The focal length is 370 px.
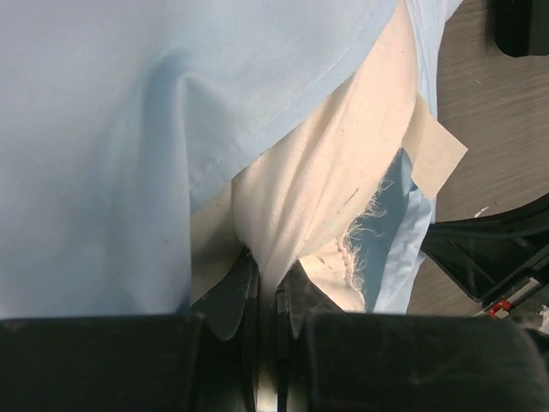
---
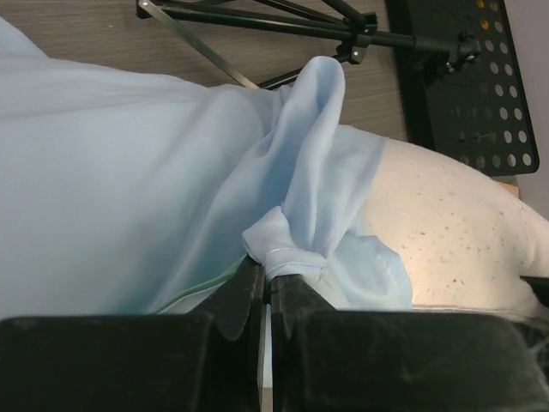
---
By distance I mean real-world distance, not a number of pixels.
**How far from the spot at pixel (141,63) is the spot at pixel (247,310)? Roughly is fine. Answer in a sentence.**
The spot at pixel (247,310) and the spot at pixel (141,63) are 44 centimeters apart.

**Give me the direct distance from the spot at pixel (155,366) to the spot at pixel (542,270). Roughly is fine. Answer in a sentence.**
The actual distance between the spot at pixel (155,366) and the spot at pixel (542,270) is close to 33 centimeters.

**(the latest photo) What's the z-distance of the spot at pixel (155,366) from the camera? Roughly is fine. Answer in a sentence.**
From the lens, the spot at pixel (155,366) is about 3 centimeters away.

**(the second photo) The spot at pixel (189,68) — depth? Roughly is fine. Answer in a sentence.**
The depth at the spot at pixel (189,68) is 47 centimeters.

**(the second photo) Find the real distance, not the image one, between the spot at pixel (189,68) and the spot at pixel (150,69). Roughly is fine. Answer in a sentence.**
In the real scene, the spot at pixel (189,68) and the spot at pixel (150,69) are separated by 5 centimeters, point to point.

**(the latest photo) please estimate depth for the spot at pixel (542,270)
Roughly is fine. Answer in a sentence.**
The camera is separated from the spot at pixel (542,270) by 28 centimeters.

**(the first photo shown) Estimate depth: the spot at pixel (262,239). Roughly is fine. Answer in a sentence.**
The distance from the camera to the spot at pixel (262,239) comes out to 11 centimeters.

